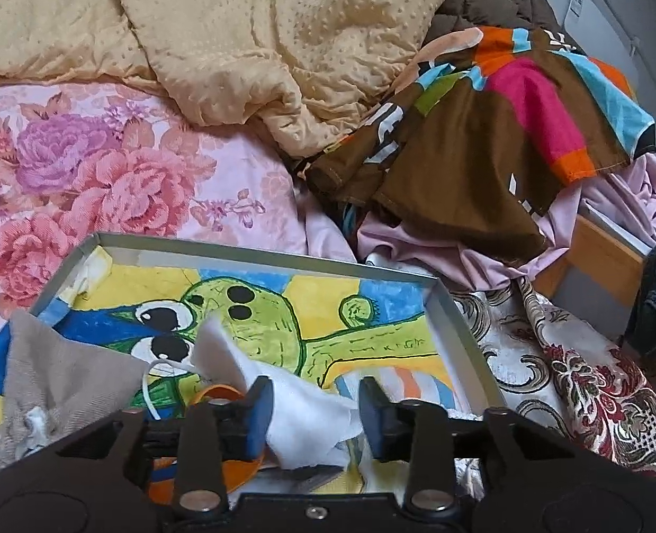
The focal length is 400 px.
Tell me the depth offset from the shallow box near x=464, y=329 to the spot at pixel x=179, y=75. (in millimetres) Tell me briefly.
96 mm farther.
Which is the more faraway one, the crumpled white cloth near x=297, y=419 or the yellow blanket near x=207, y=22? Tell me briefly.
The farther one is the yellow blanket.
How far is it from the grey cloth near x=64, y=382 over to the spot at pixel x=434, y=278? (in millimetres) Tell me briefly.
About 337 mm apart.
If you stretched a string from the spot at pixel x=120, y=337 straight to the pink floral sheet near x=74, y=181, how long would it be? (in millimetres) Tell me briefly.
213 mm
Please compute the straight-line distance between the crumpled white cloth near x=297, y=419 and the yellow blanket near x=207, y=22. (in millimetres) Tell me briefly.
About 625 mm apart.
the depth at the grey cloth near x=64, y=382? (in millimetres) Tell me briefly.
Maybe 180 mm.
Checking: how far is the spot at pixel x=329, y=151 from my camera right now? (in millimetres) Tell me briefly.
I'd say 485 mm.
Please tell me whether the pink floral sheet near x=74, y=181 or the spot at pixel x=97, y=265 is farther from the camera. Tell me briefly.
The pink floral sheet near x=74, y=181, by depth.
